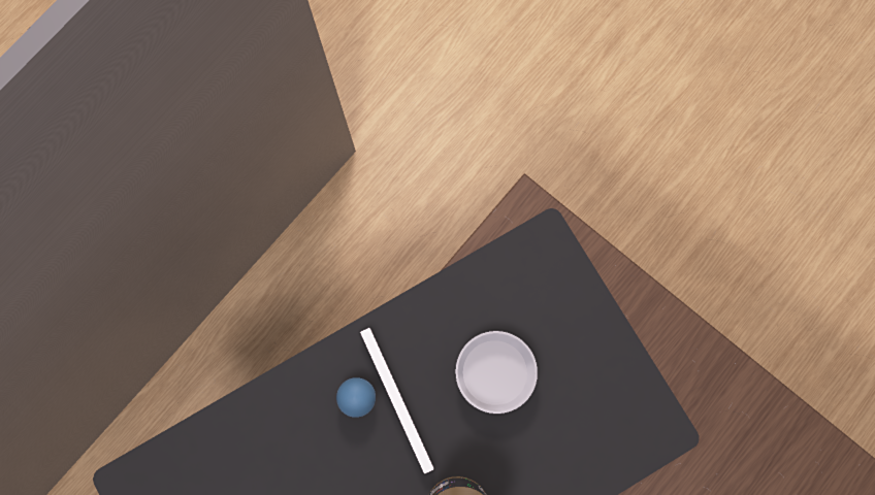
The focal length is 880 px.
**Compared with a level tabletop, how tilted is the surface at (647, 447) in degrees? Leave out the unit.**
0

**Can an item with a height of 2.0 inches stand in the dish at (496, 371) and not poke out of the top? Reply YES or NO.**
NO.

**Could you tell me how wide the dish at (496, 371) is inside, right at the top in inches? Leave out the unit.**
3.1

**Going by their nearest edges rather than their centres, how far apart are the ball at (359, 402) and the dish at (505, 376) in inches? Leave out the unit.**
3.3

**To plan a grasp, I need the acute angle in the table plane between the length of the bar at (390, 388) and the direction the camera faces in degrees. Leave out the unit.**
25

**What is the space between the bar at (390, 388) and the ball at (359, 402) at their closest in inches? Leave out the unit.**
0.4

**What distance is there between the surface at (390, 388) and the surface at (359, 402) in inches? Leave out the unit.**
1.5

